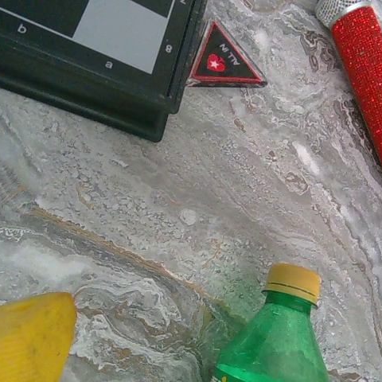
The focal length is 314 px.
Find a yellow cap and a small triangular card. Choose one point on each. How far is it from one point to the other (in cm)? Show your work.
Yellow cap: pixel (291, 283), depth ≈ 17.1 cm
Small triangular card: pixel (222, 62), depth ≈ 23.4 cm
Gap in the image plane ≈ 15.2 cm
Depth gap = 23.4 - 17.1 = 6.3 cm
Total distance = sqrt(gap in the image plane^2 + depth gap^2) = sqrt(15.2^2 + 6.3^2) = 16.5 cm
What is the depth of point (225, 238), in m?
0.207
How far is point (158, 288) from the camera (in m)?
0.181
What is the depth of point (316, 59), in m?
0.294
